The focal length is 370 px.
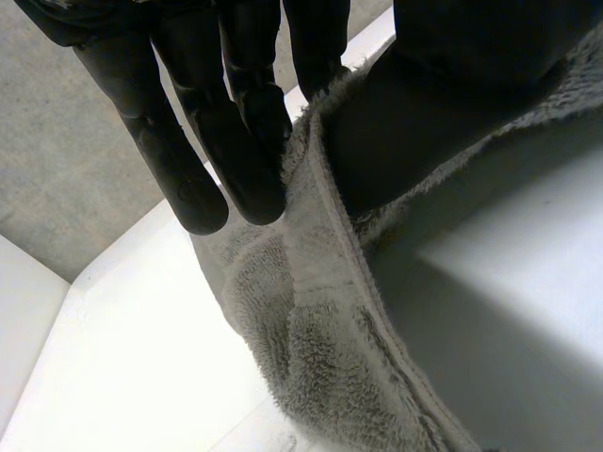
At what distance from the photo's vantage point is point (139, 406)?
23.3 cm

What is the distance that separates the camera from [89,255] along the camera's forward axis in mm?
639

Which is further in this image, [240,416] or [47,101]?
[47,101]

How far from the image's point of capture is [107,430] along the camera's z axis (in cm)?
23.5

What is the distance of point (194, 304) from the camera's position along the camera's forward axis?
0.287 m

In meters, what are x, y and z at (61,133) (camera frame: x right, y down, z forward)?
(-0.373, -0.149, 0.568)

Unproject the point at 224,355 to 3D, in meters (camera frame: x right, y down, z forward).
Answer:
(-0.046, 0.074, 0.216)

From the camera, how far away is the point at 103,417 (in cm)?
25.0

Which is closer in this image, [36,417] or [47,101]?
[36,417]

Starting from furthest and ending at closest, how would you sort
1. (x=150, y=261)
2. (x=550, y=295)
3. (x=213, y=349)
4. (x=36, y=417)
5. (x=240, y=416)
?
(x=150, y=261), (x=36, y=417), (x=213, y=349), (x=240, y=416), (x=550, y=295)

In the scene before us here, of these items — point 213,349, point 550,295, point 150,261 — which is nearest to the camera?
point 550,295

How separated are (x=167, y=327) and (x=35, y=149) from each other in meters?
0.456

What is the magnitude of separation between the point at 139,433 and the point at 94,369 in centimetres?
13.4

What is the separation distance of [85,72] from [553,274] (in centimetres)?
64.4

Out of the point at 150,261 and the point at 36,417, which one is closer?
the point at 36,417

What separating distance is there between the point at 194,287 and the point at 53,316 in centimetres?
34.9

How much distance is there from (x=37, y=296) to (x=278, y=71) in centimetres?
52.4

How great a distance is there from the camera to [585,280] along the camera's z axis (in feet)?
0.433

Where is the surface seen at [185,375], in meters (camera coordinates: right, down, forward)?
(-0.072, 0.090, 0.226)

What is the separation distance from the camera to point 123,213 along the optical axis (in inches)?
25.10

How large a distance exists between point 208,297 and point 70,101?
0.466 m

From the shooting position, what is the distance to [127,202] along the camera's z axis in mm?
634

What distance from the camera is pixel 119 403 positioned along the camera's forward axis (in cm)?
25.1
